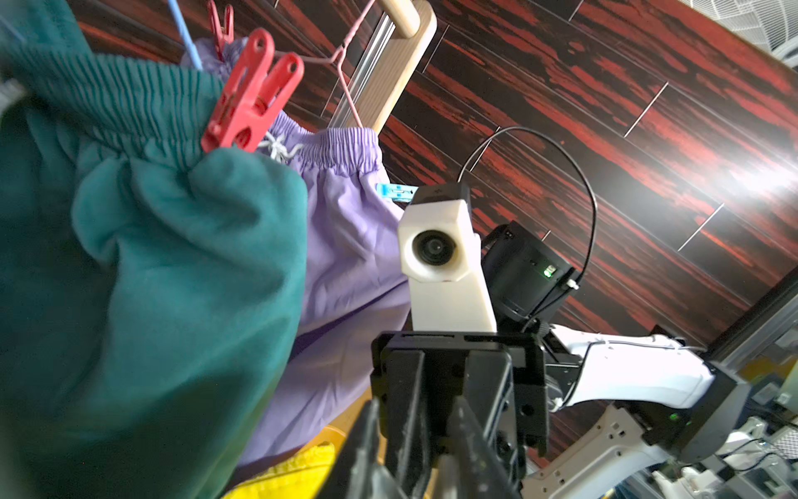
Q: On which side of the red clothespin at (253,99), left or right as the camera sees it, should a brace go so it doesn't tip when the gripper pulls it sideways?
A: right
Q: To place a cup beside the red clothespin at (253,99) on the side away from the light blue clothespin at (400,193), should it go right or left of the red clothespin at (253,99) in the image?
A: left
Q: Pulled directly away from the camera, would the red clothespin at (253,99) lead the way ahead of the light blue clothespin at (400,193)?
A: no
